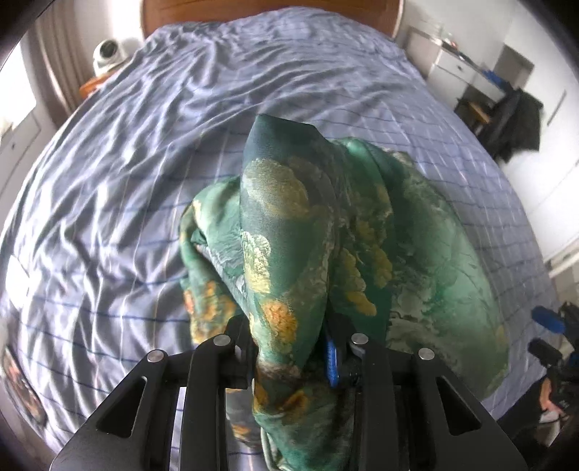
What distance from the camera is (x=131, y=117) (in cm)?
35.9

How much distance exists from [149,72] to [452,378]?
95.2cm

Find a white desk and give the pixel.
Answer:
(460, 69)

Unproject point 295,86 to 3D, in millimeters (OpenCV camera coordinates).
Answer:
(17, -377, 457)

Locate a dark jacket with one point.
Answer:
(514,123)

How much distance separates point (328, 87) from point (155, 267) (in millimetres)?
578

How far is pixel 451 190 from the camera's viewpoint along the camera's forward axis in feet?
1.09

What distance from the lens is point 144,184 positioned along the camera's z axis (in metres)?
0.25

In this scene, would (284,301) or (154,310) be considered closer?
(284,301)

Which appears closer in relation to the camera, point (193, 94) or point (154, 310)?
point (154, 310)

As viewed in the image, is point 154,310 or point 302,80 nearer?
point 154,310

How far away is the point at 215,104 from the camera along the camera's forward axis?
0.38 meters

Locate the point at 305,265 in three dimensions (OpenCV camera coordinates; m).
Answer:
(0.006, 0.009, 0.080)

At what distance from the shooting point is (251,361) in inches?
2.90

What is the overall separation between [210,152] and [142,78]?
1.949ft

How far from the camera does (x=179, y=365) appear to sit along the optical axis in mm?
65

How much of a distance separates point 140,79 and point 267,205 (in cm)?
81.1

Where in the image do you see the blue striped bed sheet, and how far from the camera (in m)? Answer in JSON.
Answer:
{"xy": [127, 163], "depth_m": 0.278}

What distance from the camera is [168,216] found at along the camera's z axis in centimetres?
24.8

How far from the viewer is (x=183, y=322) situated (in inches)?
7.73
